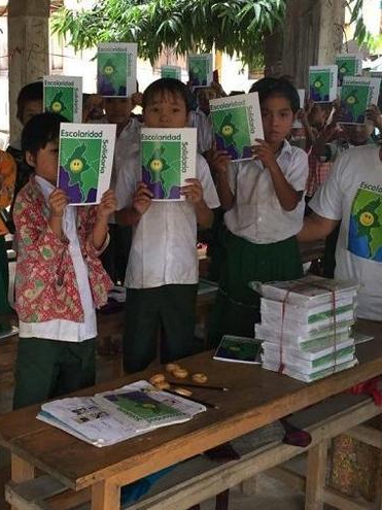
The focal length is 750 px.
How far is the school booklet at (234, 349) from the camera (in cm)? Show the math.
Endpoints: (216, 347), (262, 353)
True size ≈ 15.1 cm
Size in the image = √((262 - 216)² + (353 - 347)²) = 46 px
Distance = focal length · true size / size in the image = 750 · 15.1 / 46 = 246.2 cm
